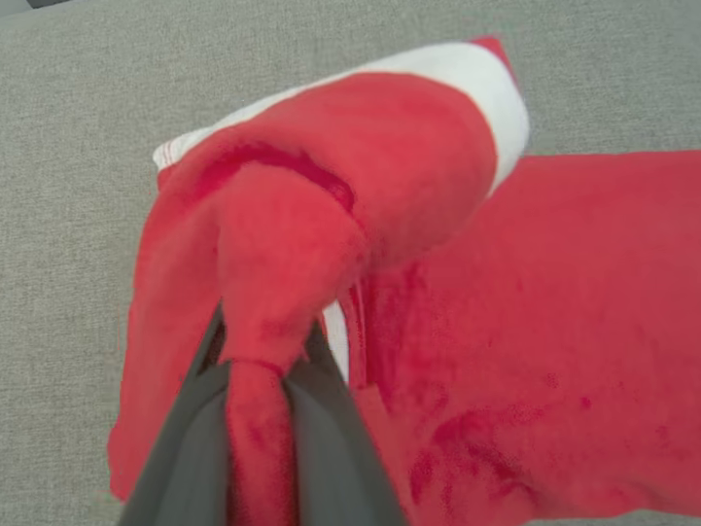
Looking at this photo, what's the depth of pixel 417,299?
Around 8.2 inches.
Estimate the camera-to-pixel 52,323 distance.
Around 8.5 inches.
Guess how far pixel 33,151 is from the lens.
Around 9.7 inches.
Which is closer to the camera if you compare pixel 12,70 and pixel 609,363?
Pixel 609,363.
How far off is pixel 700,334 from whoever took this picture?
Around 8.4 inches.
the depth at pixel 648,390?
Around 8.1 inches.
